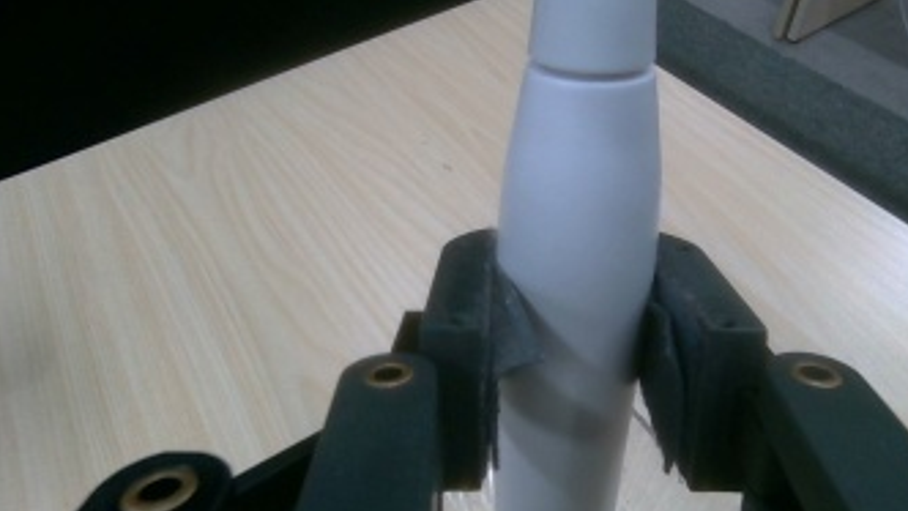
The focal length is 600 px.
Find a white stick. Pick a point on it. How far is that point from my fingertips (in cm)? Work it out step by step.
Where the fingertips would meet: at (557, 272), depth ≈ 11.2 cm
White stick: at (581, 176), depth ≈ 8.0 cm
Ahead = object depth − fingertip depth = 8.0 − 11.2 = -3.2 cm
Right of the fingertips ≈ 0.1 cm
Down from the fingertips ≈ -1.5 cm
Total distance = √(ahead² + right² + down²) = √((-3.2)² + 0.1² + (-1.5)²) = 3.5 cm
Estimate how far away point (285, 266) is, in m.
0.363
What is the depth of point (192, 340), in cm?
33.3
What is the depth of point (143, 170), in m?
0.425
